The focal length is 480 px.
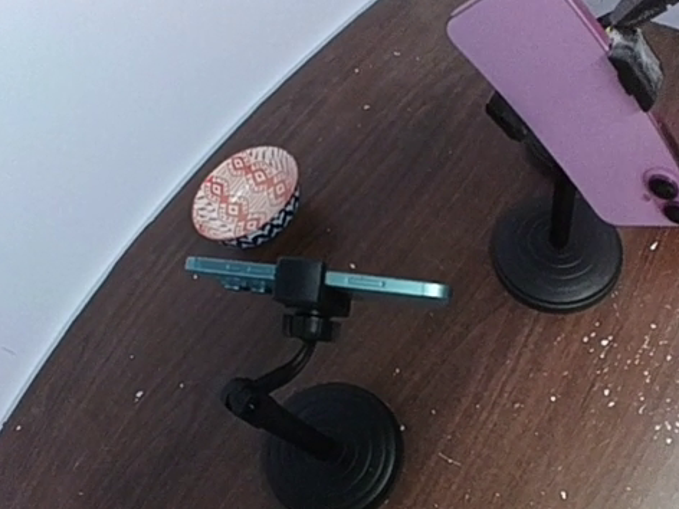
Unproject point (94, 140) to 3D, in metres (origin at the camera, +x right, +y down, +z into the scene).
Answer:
(-0.293, -0.142, 0.523)

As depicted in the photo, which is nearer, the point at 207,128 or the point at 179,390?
the point at 179,390

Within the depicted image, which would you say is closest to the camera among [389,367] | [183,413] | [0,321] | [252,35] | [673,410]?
[673,410]

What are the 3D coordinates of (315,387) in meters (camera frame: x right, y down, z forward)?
(-0.020, 0.106, 0.378)

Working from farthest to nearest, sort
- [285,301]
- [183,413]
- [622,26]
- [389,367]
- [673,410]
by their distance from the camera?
[183,413]
[389,367]
[673,410]
[285,301]
[622,26]

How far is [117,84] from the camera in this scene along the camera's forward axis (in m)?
0.52

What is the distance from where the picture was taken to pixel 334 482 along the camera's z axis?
326mm

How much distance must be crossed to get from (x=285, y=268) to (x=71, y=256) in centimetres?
44.0

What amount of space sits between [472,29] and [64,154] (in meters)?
0.49

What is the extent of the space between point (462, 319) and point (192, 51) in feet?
1.54

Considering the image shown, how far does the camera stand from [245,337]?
444 millimetres

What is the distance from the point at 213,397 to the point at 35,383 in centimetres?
29.2

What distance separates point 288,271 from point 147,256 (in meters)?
0.38

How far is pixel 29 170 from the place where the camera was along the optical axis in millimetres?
474

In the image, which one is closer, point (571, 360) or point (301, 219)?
point (571, 360)

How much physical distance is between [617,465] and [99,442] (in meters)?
0.48

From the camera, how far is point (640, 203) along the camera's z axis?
210 mm

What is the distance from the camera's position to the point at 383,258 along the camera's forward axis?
0.44 m

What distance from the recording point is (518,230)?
39.2 cm

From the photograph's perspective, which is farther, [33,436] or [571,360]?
[33,436]

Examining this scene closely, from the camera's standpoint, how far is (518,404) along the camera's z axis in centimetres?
32.9

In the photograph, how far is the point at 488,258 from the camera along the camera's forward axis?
405mm

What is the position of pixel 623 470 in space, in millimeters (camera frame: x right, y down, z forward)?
(199, 148, 274)
